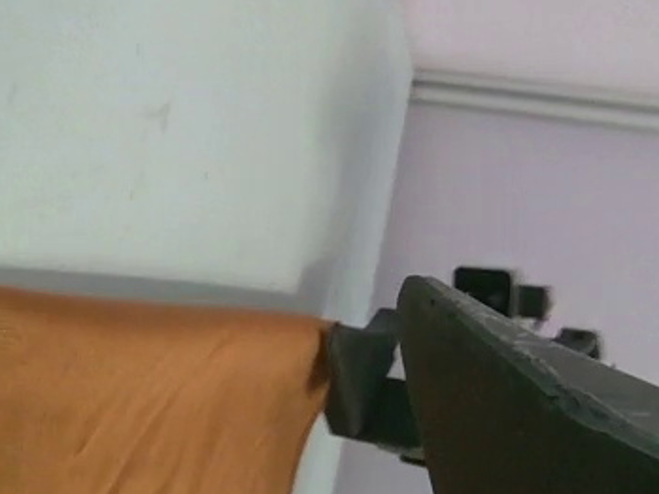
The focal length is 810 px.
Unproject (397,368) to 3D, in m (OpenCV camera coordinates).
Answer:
(0.040, 0.077, 0.540)

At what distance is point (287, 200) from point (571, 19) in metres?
0.329

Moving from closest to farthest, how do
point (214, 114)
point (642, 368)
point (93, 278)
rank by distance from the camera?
point (93, 278) → point (214, 114) → point (642, 368)

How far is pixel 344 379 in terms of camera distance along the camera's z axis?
0.479m

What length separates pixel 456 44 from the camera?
2.375 feet

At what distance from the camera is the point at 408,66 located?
0.774m

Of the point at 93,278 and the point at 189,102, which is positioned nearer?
the point at 93,278

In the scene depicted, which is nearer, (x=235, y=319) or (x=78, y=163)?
(x=78, y=163)

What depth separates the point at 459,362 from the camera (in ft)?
0.412

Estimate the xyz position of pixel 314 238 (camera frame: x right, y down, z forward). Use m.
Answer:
(-0.011, -0.005, 0.484)

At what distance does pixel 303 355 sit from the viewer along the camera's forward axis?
47.7cm

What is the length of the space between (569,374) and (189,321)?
0.194m

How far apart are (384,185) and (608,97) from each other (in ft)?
0.754

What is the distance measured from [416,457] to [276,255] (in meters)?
0.170

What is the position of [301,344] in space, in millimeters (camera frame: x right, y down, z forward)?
(-18, 54, 465)

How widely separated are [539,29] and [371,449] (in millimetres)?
416

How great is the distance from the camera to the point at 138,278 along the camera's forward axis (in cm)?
23.8

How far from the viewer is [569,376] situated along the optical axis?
0.103m

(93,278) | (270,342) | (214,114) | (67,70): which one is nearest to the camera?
(67,70)

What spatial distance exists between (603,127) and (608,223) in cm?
9.1

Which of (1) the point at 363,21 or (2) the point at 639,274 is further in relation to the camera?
(2) the point at 639,274

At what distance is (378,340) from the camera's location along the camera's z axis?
514 mm

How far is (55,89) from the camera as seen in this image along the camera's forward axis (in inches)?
6.78
